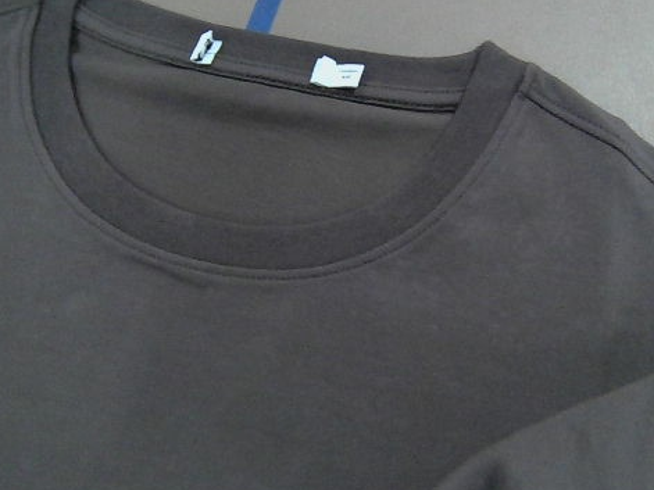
> Find the distance between the spot at pixel (608, 464) and the spot at pixel (61, 121).
A) 13.5 centimeters
B) 23.2 centimeters
B
> Let me check the distance from the spot at pixel (86, 326) to the spot at pixel (39, 256).
A) 1.4 centimeters
B) 2.1 centimeters
C) 3.4 centimeters
C
> How far is it from the spot at pixel (389, 271) over to the spot at pixel (607, 385)?
A) 16.8 centimeters
B) 8.1 centimeters
C) 24.2 centimeters
D) 11.6 centimeters
B
> How far from the camera would you say the spot at pixel (61, 121) is?
A) 17.8 centimeters
B) 37.0 centimeters
C) 25.6 centimeters
D) 12.3 centimeters
C
